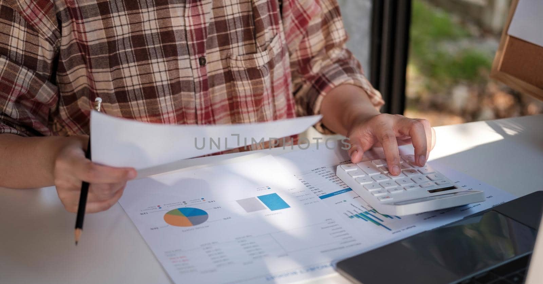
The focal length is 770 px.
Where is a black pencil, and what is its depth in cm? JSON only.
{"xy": [84, 187], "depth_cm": 75.6}
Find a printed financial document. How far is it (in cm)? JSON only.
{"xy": [354, 205], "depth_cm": 83.4}
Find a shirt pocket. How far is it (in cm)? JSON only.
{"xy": [261, 84], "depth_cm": 115.2}
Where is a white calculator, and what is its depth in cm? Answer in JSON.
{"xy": [404, 187], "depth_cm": 84.4}
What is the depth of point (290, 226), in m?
0.790
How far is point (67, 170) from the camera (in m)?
0.773
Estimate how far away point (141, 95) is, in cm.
108.9
